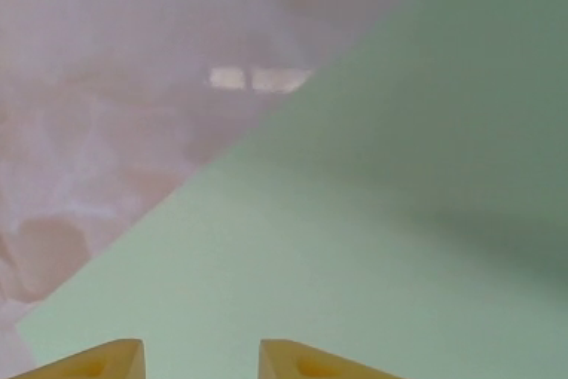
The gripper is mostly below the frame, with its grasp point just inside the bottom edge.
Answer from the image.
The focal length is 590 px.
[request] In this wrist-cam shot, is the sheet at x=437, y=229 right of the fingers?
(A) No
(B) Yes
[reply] B
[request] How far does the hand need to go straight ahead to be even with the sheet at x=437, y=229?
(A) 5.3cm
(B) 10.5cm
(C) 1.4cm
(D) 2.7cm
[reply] D
